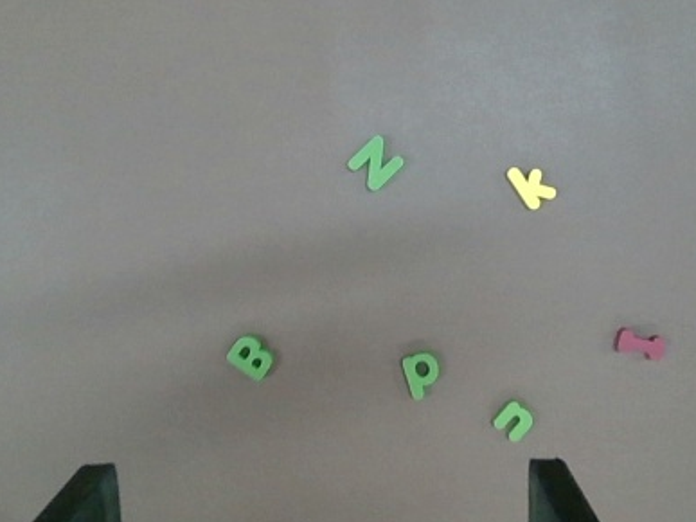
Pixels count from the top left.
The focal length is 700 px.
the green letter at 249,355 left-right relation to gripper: left
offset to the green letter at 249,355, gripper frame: 7.6 cm to the left / 8.2 cm down / 34.8 cm forward
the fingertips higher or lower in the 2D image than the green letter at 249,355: lower
